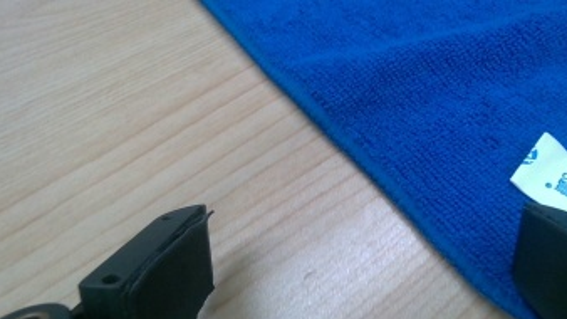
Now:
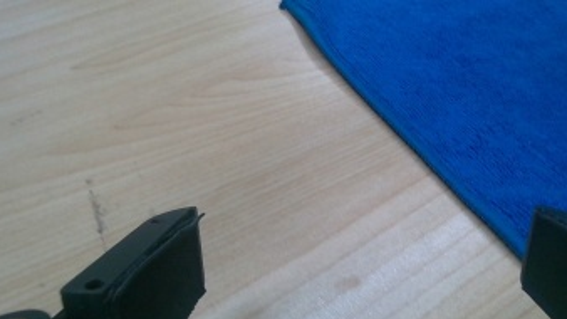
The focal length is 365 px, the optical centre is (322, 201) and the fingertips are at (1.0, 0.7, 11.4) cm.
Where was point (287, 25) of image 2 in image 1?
out of view
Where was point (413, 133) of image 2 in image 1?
[229, 15]
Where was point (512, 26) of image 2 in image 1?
out of view
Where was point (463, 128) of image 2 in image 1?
[287, 4]
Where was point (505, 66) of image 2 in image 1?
out of view
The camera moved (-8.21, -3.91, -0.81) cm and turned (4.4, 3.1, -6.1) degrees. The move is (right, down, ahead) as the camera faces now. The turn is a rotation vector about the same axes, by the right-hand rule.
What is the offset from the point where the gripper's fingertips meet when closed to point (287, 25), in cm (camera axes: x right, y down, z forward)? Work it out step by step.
Same point in image 1: out of view, so can't triangulate
Depth ≈ 21.6 cm
Right of the camera = (x - centre x) * depth / focal length = (287 - 322) * 21.6 / 365 = -2.1 cm
Down from the camera = (y - centre y) * depth / focal length = (25 - 201) * 21.6 / 365 = -10.4 cm
Offset = (right, down, depth) - fingertips = (-2.1, -10.4, 21.6) - (1.0, 0.7, 11.4) = (-3.1, -11.1, 10.2) cm
If I closed now, would that point be between the fingertips? no
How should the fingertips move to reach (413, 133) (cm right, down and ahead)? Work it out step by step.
Same point in image 1: (229, 15)
Lens distortion: small
Without the rotation = (229, 15) rotated by (-4.4, -3.1, 6.1) degrees = (230, 37)
Parallax in x = 230 - 413 = -183 px
Pixels from centre = 230 - 322 = -92 px
Depth = (focal length * move right - pixels from centre * move ahead) / parallax = (365 * (-8.21) - (-92) * (-0.81)) / (-183) = (-2996.65 - 74.52) / (-183) = -3071.17 / (-183) = 16.8 cm
Right of the camera = (x - centre x) * depth / focal length = (413 - 322) * 16.8 / 365 = 4.2 cm
Down from the camera = (y - centre y) * depth / focal length = (133 - 201) * 16.8 / 365 = -3.1 cm
Offset = (right, down, depth) - fingertips = (4.2, -3.1, 16.8) - (1.0, 0.7, 11.4) = (3.2, -3.8, 5.4) cm
If I closed now, would that point be between the fingertips? no
